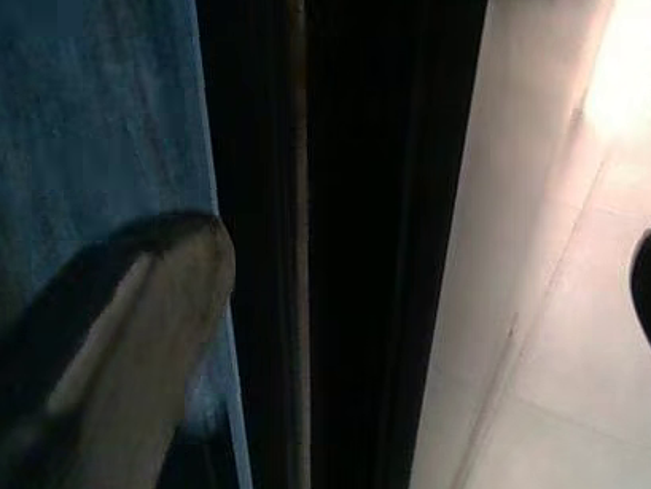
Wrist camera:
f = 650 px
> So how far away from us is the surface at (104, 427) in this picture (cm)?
7
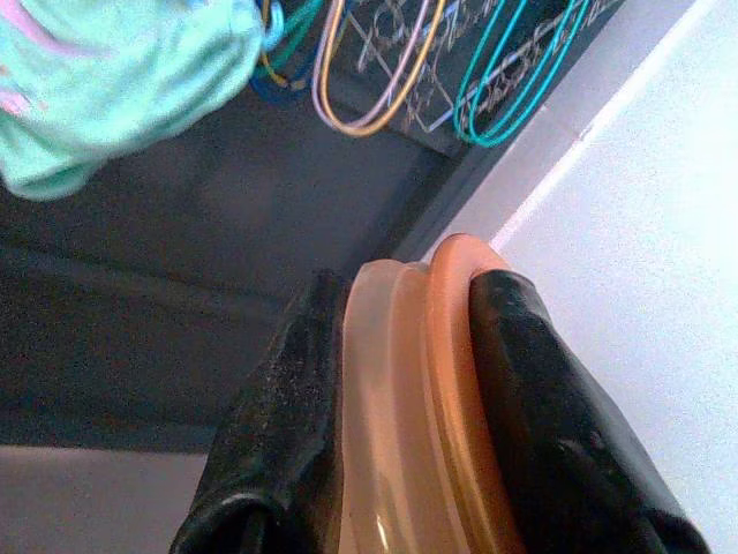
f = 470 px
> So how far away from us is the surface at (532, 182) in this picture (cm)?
56
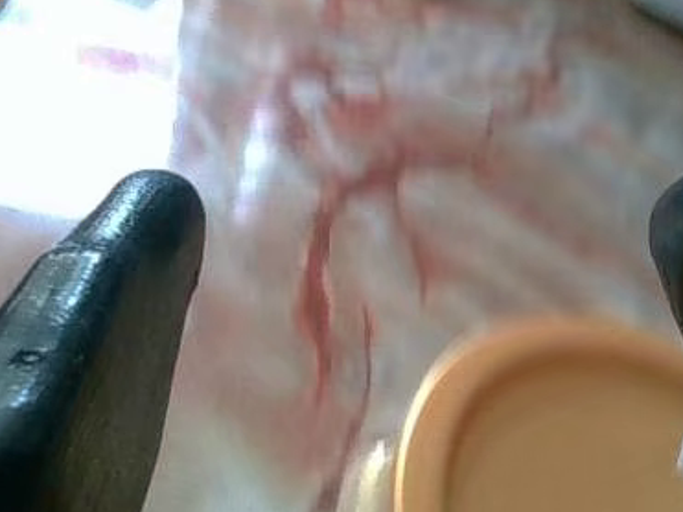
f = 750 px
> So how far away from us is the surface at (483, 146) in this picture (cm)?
38
